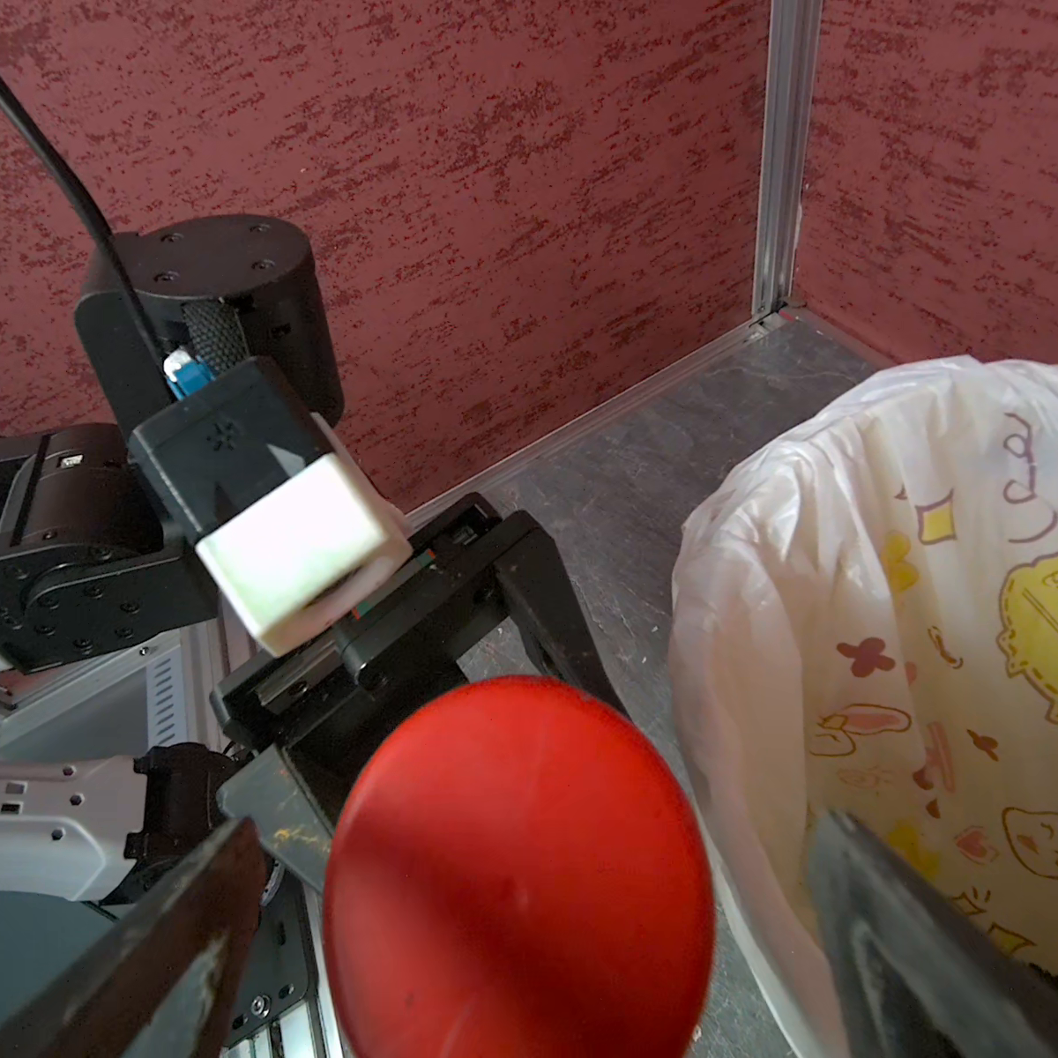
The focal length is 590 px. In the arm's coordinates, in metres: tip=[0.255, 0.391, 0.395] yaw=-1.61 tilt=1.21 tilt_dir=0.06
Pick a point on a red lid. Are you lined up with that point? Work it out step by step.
Red lid: at (520, 878)
Spot straight below the gripper: (534, 856)
Error right in the image ≈ -0.003 m
Error up in the image ≈ -0.003 m
Image right, in the arm's axes = (cos(yaw), sin(yaw)) = (cos(-1.61), sin(-1.61)) = (-0.039, -0.999)
Image up, in the arm's axes = (-sin(yaw), cos(yaw)) = (0.999, -0.039)
Move = error right · image right + error up · image up = -0.003 · (-0.039, -0.999) + (-0.003) · (0.999, -0.039) = (-0.003, 0.003) m
New position = tip + move = (0.255, 0.391) + (-0.003, 0.003) = (0.252, 0.394) m
Length of the move = √((-0.003)² + 0.003²) = 0.004 m
Lined up (within 0.02 m)? 0.004 < 0.02, so yes
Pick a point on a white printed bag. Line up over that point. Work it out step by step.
White printed bag: at (976, 639)
Spot straight below the gripper: (534, 856)
Error right in the image ≈ 0.163 m
Error up in the image ≈ 0.117 m
Image right, in the arm's axes = (cos(yaw), sin(yaw)) = (cos(-1.61), sin(-1.61)) = (-0.039, -0.999)
Image up, in the arm's axes = (-sin(yaw), cos(yaw)) = (0.999, -0.039)
Move = error right · image right + error up · image up = 0.163 · (-0.039, -0.999) + 0.117 · (0.999, -0.039) = (0.111, -0.167) m
New position = tip + move = (0.255, 0.391) + (0.111, -0.167) = (0.366, 0.224) m
Length of the move = √(0.111² + (-0.167)²) = 0.201 m
Lined up to begin with (within 0.02 m)? 0.201 ≥ 0.02, so no
